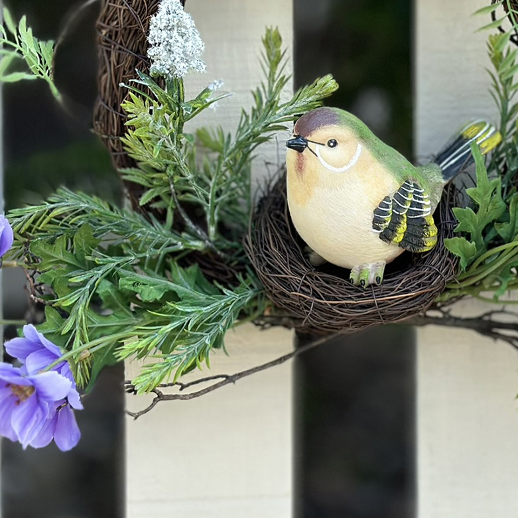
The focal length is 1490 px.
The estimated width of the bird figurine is 112 millimeters.
